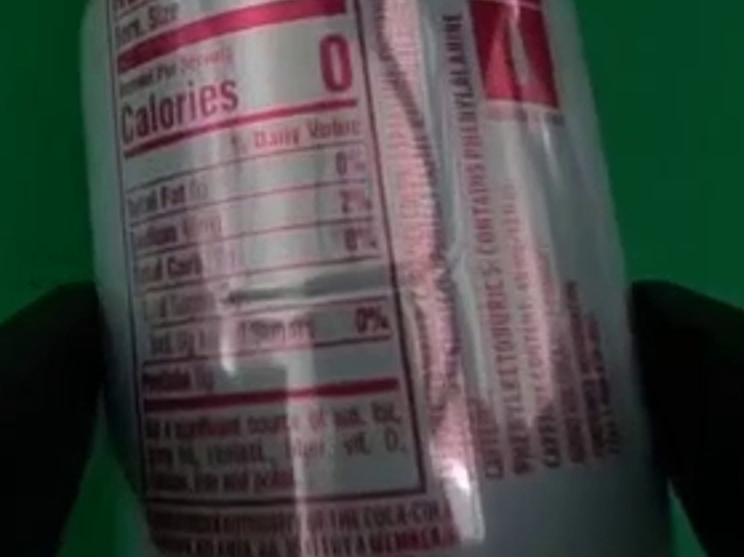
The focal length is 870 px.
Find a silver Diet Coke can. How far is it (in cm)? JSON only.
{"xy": [369, 222], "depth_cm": 8.3}
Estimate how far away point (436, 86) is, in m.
0.085
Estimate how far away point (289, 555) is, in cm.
7.9
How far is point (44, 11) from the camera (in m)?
0.129
